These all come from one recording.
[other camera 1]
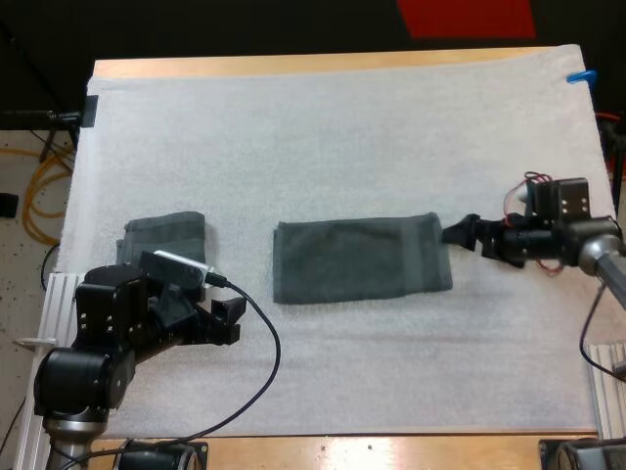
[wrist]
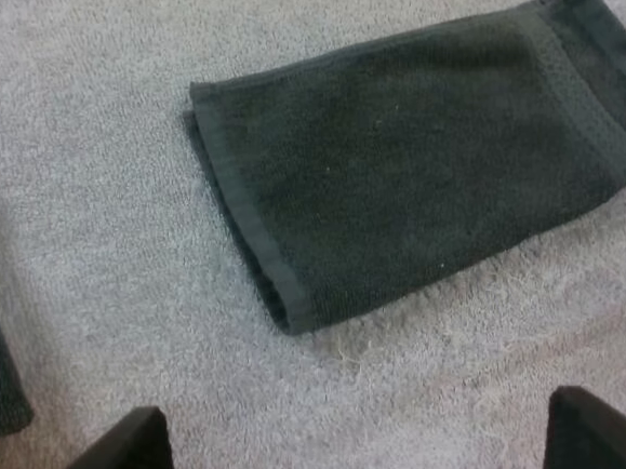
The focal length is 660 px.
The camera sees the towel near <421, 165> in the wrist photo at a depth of 33.5 centimetres.
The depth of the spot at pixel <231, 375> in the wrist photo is 27.4 centimetres.
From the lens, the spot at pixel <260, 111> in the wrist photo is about 32.0 centimetres away.
